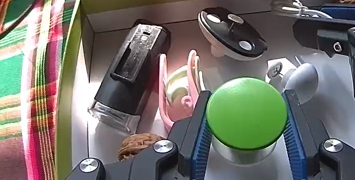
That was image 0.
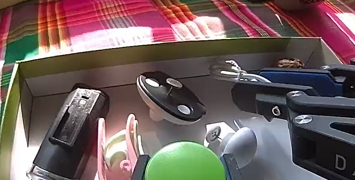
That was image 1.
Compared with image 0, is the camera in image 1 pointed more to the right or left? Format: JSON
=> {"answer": "right"}
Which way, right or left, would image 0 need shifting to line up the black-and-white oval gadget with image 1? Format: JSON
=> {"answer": "left"}
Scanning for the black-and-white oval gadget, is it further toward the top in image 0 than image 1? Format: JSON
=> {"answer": "yes"}
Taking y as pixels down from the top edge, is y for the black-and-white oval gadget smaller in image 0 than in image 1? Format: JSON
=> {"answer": "yes"}
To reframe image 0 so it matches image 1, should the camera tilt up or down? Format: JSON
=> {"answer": "up"}
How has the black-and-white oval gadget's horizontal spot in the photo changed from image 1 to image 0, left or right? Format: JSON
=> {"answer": "right"}
